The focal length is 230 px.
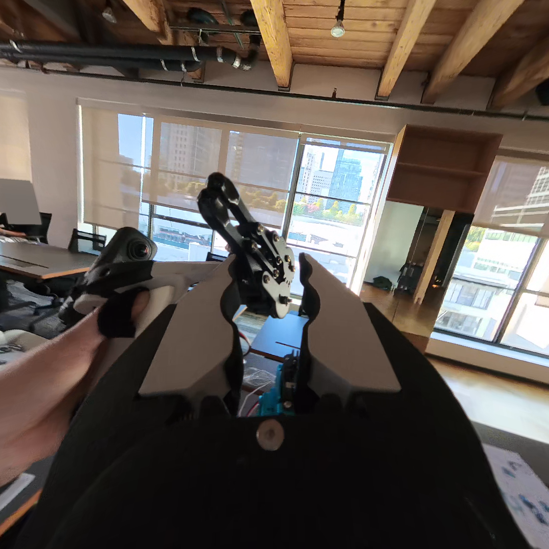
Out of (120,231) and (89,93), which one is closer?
(120,231)

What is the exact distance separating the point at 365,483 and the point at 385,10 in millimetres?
3220

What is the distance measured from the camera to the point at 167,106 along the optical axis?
3.36 metres

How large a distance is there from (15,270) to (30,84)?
13.312ft

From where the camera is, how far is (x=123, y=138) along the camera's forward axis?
3.79 m

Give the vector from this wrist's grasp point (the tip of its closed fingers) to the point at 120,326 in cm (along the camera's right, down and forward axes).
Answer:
(-10.2, 4.8, 0.2)

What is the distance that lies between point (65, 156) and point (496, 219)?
661.0 cm

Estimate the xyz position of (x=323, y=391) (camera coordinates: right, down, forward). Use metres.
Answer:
(0.015, 0.036, 0.071)

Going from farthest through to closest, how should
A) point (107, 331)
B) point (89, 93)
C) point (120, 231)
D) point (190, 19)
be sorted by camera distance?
point (89, 93)
point (190, 19)
point (120, 231)
point (107, 331)

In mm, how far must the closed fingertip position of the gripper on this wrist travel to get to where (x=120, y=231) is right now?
190

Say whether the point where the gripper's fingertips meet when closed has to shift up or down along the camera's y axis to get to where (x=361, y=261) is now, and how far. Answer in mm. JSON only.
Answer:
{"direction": "up", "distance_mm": 173}

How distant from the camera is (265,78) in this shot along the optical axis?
9.902 ft

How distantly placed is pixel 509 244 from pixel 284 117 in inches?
136.10

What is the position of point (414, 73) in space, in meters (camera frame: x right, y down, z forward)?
(1.630, -2.351, 2.688)

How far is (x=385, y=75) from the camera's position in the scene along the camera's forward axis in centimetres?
239.3

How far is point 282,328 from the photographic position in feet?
6.37

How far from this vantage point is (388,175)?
9.229ft

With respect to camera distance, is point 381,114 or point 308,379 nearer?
point 308,379

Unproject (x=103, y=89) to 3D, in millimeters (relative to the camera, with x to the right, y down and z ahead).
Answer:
(-2608, -2827, 3522)

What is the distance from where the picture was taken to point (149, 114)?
3.62m

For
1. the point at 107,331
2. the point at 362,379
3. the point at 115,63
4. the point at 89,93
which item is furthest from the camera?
the point at 89,93

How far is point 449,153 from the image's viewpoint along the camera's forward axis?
2.72 m

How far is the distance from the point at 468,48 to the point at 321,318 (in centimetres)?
304.7

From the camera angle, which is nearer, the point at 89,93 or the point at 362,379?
the point at 362,379

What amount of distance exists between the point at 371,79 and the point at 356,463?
12.498 feet

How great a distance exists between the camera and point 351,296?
97 mm

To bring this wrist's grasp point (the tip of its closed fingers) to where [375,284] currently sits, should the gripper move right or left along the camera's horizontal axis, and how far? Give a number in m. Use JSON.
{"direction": "right", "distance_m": 1.290}
